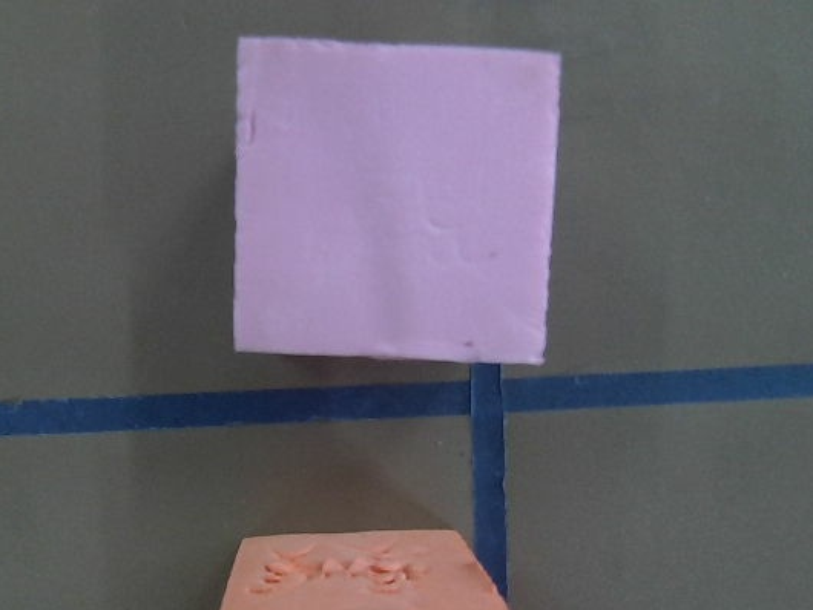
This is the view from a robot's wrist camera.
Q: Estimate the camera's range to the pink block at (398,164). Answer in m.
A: 0.138
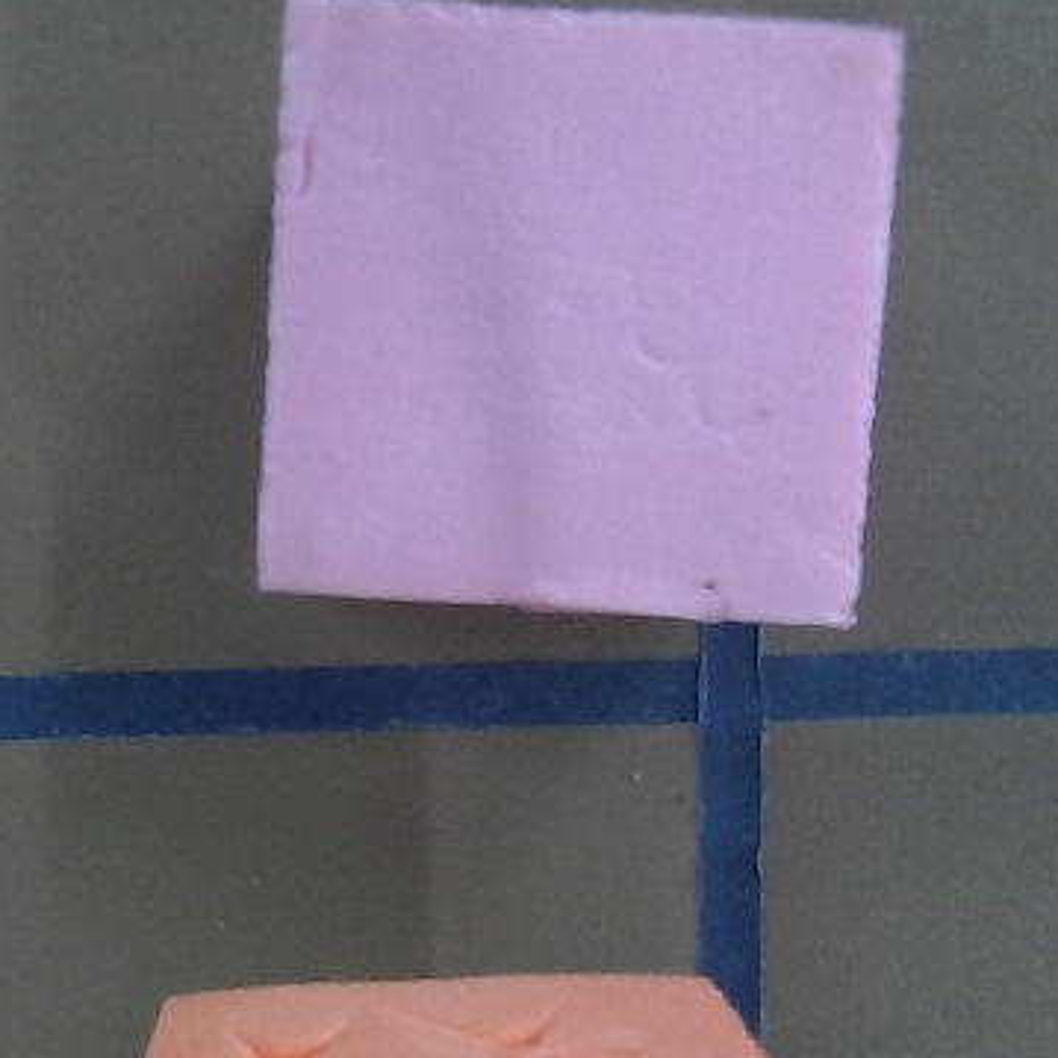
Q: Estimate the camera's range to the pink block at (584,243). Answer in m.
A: 0.137
